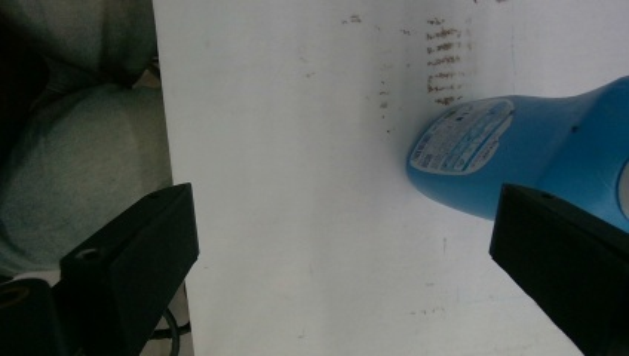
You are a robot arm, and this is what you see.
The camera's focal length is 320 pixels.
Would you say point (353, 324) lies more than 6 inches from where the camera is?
yes
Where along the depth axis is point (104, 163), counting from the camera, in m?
0.351 meters
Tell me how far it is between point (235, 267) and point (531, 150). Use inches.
9.4 inches
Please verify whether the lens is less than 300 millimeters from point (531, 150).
yes
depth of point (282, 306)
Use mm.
295 millimeters
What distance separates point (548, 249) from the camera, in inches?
3.0 inches
